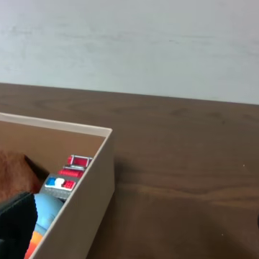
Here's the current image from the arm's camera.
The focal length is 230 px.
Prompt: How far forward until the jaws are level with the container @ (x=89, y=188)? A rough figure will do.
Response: About 4 in along the axis.

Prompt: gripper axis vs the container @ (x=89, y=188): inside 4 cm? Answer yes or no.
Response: no

